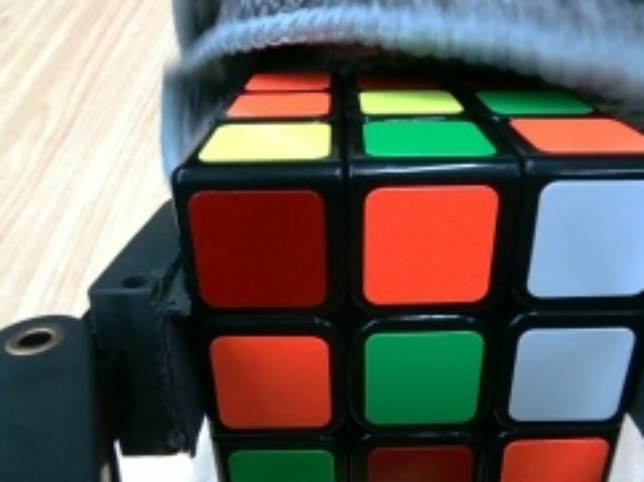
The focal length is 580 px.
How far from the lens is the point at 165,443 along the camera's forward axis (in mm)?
82

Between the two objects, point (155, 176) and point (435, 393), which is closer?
point (435, 393)

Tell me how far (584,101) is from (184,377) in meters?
0.074

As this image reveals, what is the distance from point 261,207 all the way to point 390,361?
0.028 m

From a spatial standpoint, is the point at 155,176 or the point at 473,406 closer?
the point at 473,406

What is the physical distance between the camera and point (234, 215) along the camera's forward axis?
71mm

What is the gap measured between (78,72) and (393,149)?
0.875ft

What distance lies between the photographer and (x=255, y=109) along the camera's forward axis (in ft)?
0.294

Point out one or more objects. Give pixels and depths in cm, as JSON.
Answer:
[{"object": "scrambled puzzle cube", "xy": [425, 321], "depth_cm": 7.7}, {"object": "cloth", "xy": [518, 30], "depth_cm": 9.3}]

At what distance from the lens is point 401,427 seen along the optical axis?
0.084 metres

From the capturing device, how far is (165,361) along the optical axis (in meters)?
0.077

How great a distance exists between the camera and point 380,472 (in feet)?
0.287

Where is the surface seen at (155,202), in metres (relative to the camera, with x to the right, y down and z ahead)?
(-0.067, -0.016, 0.238)

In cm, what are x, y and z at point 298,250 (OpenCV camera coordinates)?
(-0.3, 0.1, 7.3)

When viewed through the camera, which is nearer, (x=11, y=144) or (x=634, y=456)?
(x=634, y=456)

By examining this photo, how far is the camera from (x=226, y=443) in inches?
3.39

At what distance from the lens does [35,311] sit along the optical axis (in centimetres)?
22.5
